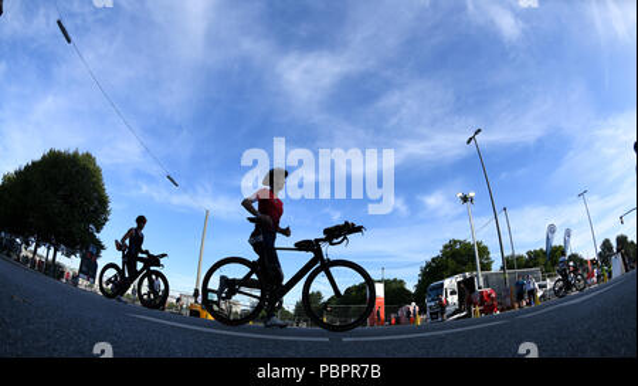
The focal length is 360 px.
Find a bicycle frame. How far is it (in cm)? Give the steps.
Position in the image: (299, 273)
Endpoints: (240, 280), (326, 267)
Size in the image = √((326 - 240)² + (280 - 267)²) = 87 px
Actual size ≈ 100.5 cm
Distance from the camera = focal length × actual size / size in the image = 360 × 100.5 / 87 = 415.9 cm
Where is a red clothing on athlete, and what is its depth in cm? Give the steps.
Position in the image: (268, 205)
Endpoints: (258, 190), (278, 226)
Size in the image = √((278 - 258)² + (226 - 190)²) = 41 px
Actual size ≈ 38.3 cm
Distance from the camera = focal length × actual size / size in the image = 360 × 38.3 / 41 = 336.3 cm
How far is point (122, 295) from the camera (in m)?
3.424
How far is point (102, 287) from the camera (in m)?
3.346
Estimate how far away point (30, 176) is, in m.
3.045
